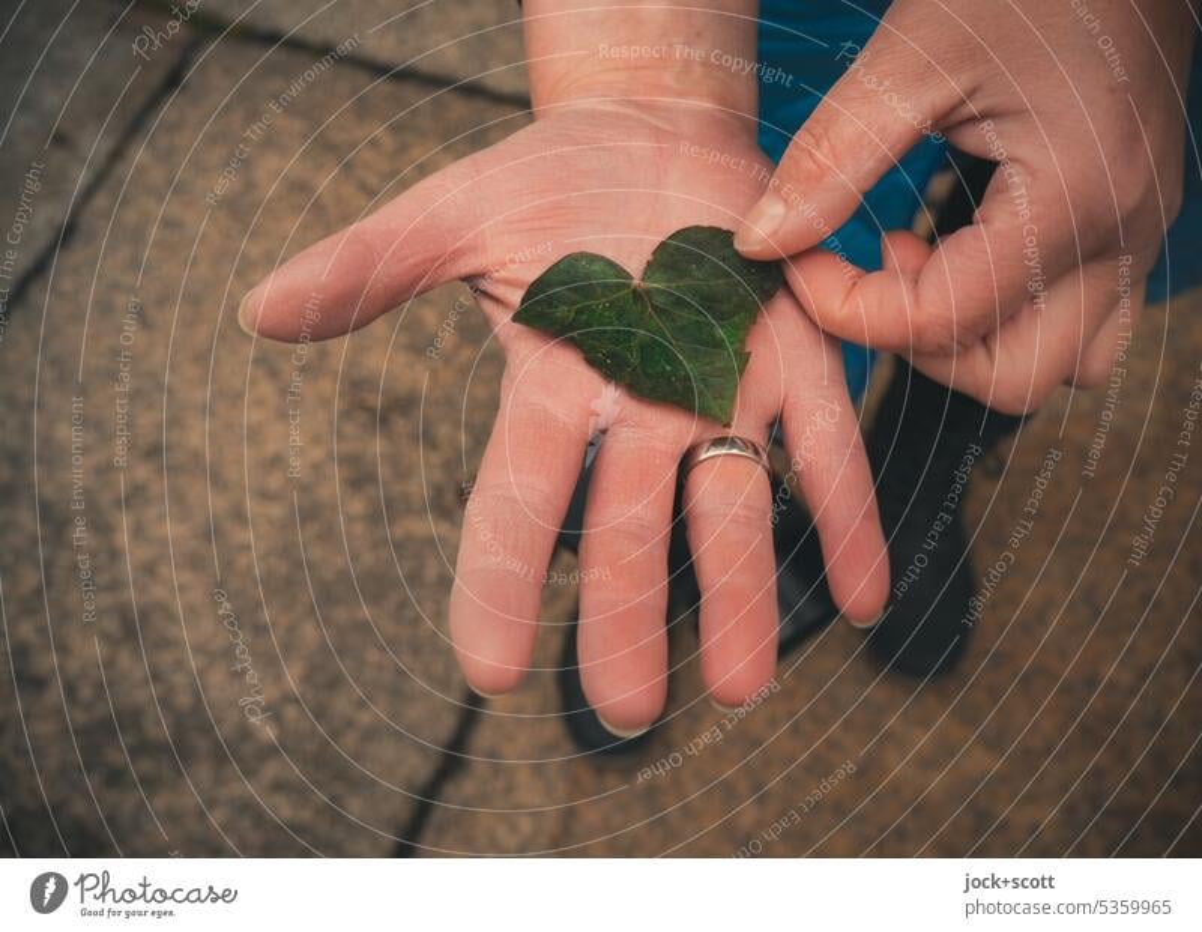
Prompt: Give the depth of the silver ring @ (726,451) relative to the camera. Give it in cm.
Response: about 42.4 cm

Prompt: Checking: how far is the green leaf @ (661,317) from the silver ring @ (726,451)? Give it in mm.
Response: about 40 mm

